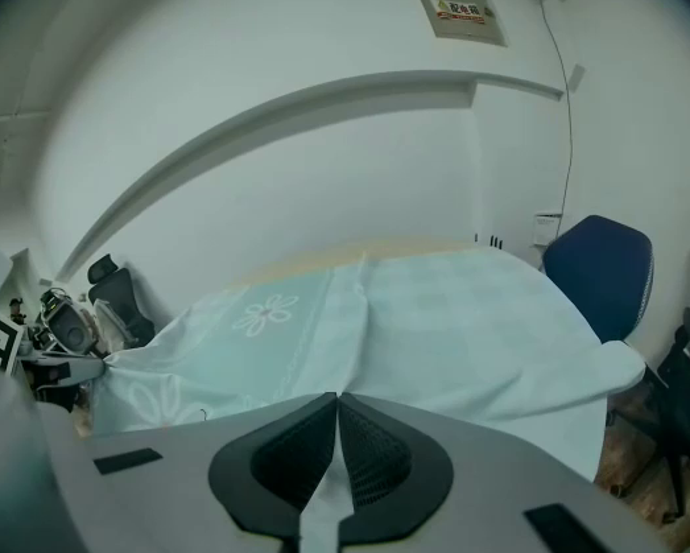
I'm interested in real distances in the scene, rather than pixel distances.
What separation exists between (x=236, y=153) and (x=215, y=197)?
11.53 inches

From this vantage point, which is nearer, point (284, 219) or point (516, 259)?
point (516, 259)

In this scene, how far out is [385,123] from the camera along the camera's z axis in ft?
2.974

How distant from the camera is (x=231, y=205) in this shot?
109.3cm

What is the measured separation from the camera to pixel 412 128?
910 mm

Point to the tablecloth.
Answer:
(319, 511)

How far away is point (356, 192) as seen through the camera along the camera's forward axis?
1.062 meters

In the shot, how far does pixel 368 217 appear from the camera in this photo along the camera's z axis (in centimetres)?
111.7

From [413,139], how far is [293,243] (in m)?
0.897

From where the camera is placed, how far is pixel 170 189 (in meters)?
1.031

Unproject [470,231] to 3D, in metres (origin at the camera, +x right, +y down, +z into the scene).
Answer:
(0.779, -0.291, 1.122)

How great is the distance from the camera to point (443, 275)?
15.55 inches

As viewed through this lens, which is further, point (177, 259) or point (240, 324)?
point (177, 259)

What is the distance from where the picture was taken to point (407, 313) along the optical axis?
1.029 ft

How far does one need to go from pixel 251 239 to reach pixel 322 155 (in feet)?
2.139

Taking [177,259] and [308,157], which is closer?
[308,157]

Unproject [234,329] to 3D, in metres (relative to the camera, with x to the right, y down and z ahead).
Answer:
(-0.248, 0.115, 0.401)

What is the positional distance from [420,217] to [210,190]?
1.269 m
